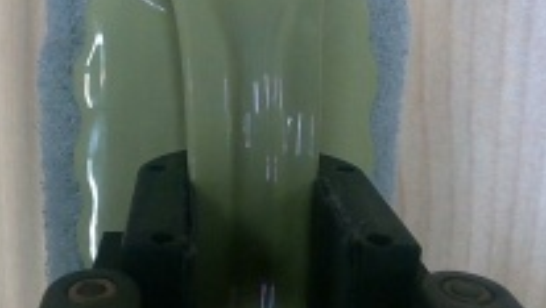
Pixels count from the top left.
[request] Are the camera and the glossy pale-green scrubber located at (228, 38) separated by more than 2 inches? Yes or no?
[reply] yes
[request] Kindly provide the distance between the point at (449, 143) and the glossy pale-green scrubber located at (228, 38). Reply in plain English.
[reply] Just about 3.9 inches.
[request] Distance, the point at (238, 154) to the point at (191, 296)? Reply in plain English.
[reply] Around 1.0 inches.
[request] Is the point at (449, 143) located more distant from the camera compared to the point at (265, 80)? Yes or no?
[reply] yes
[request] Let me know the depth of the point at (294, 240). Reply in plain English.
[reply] 3.7 inches.
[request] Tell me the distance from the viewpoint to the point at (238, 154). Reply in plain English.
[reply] 3.6 inches or so.
